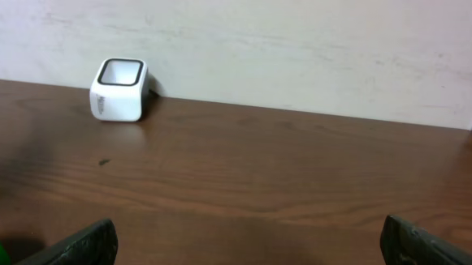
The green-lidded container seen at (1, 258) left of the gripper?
Yes.

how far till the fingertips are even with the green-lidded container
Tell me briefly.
3.2 inches from the fingertips.

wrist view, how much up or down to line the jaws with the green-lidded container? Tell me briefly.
Around 4.0 inches down, I think.

